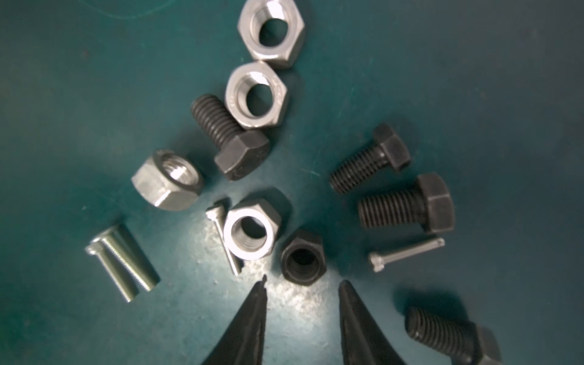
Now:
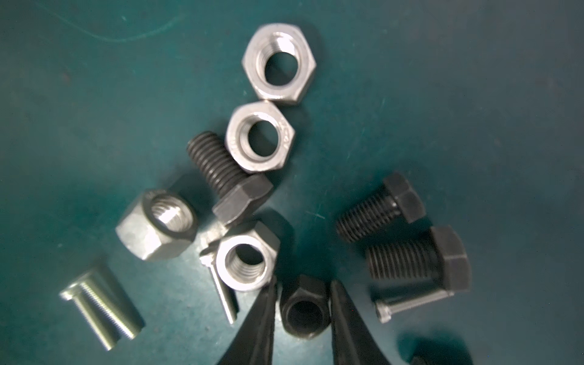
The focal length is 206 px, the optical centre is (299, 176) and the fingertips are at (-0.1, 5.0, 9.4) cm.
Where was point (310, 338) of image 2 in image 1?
[308, 284]
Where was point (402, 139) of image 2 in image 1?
[389, 96]
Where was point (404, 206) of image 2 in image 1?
[389, 152]
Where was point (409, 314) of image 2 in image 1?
[402, 265]
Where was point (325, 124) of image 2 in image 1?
[316, 85]
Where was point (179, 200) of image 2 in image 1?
[185, 160]
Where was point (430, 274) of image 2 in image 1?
[417, 218]
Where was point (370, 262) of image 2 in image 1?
[361, 212]
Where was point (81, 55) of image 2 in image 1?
[98, 34]
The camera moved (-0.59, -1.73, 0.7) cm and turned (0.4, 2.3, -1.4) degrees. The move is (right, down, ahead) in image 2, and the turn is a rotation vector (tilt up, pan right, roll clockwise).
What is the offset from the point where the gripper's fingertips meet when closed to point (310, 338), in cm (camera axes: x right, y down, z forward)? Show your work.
Match in image 1: (308, 284)
Lens distortion: small
Without the rotation = (308, 284) rotated by (-0.4, -2.3, 1.4) degrees = (297, 286)
Parallax in y = 286 - 338 = -52 px
Pixels from centre = 286 - 176 = 110 px
Depth = (focal length * move down - pixels from centre * move ahead) / parallax = (206 * (-1.73) - 110 * 0.7) / (-52) = (-356.38 - 77) / (-52) = -433.38 / (-52) = 8.3 cm
Right of the camera: about 0.4 cm
Down from the camera: about 6.2 cm
From the fingertips = (right, down, depth) - fingertips = (0.4, 6.2, 8.3) - (-0.1, 5.0, 9.4) = (0.5, 1.2, -1.1) cm
Would the fingertips close on that exact spot? yes
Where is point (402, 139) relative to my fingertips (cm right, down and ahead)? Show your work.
Match in image 1: (389, 96)
Lens distortion: small
Without the rotation = (389, 96) rotated by (-0.4, -2.3, 1.4) degrees = (381, 101)
Parallax in y = 101 - 139 = -38 px
Pixels from centre = 101 - 176 = -75 px
Depth = (focal length * move down - pixels from centre * move ahead) / parallax = (206 * (-1.73) - (-75) * 0.7) / (-38) = (-356.38 - (-52.5)) / (-38) = -303.88 / (-38) = 8.0 cm
Right of the camera = (x - centre x) * depth / focal length = (402 - 299) * 8.0 / 206 = 4.0 cm
Down from the camera = (y - centre y) * depth / focal length = (139 - 176) * 8.0 / 206 = -1.4 cm
From the fingertips = (right, down, depth) - fingertips = (4.0, -1.4, 8.0) - (-0.1, 5.0, 9.4) = (4.1, -6.4, -1.4) cm
Would the fingertips close on that exact spot? no
